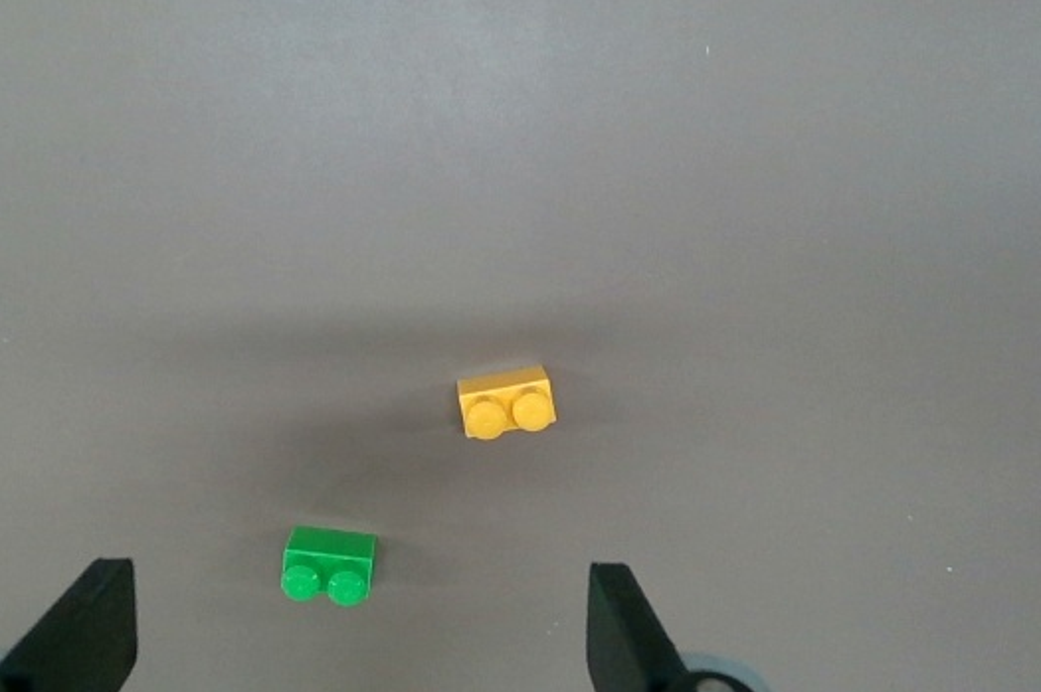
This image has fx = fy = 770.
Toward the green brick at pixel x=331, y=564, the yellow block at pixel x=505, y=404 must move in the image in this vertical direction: down.
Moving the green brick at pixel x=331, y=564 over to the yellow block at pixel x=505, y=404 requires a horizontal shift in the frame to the right.
